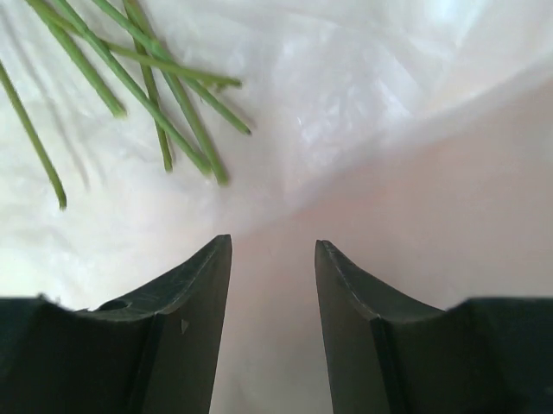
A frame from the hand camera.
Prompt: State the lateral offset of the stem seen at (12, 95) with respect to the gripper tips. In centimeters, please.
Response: Left 14.2 cm.

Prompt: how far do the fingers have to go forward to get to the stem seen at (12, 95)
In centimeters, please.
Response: 8.1 cm.

